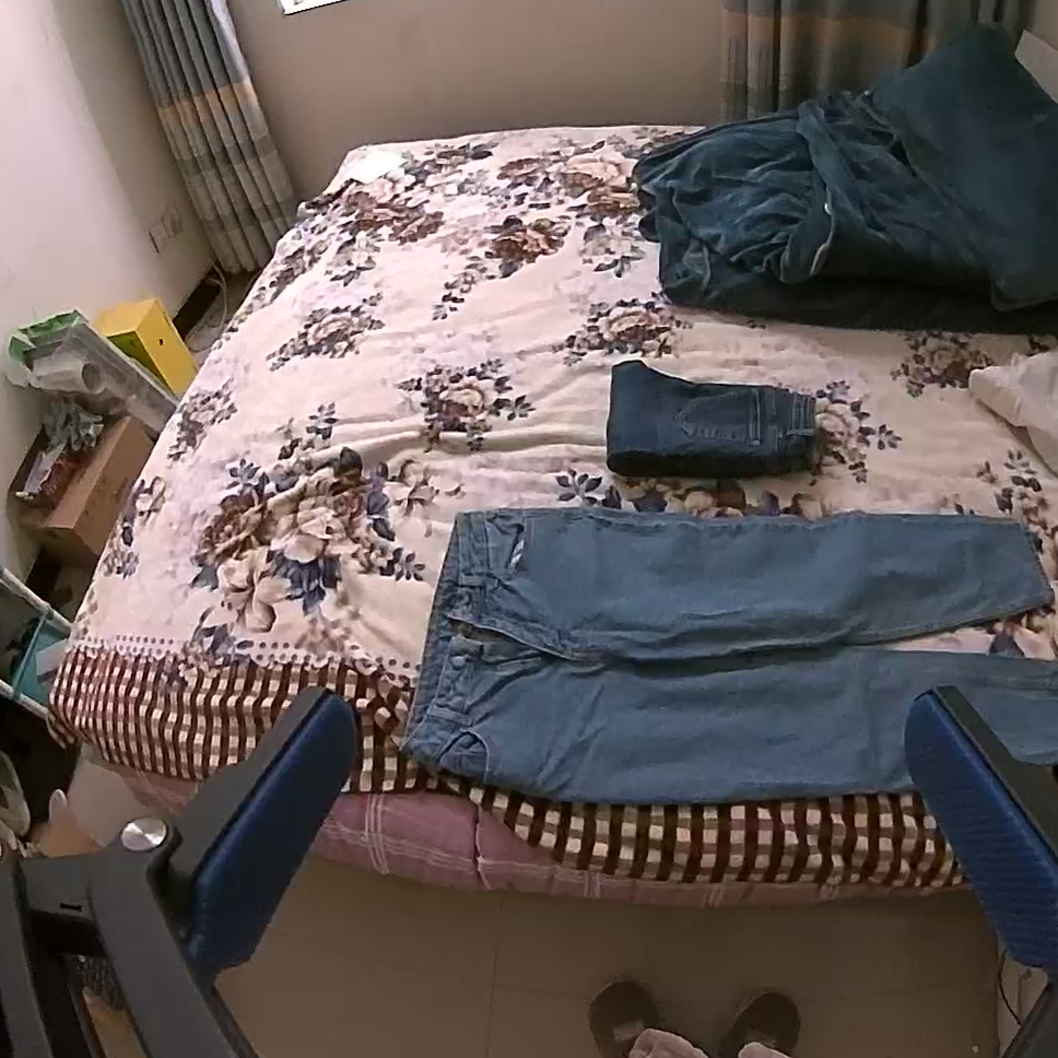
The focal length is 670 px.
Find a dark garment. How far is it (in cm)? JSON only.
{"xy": [668, 425], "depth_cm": 97.0}
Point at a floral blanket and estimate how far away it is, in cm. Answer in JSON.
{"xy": [419, 355], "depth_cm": 113.5}
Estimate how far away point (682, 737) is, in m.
0.73
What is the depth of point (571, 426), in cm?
101.9
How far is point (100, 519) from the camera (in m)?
1.38
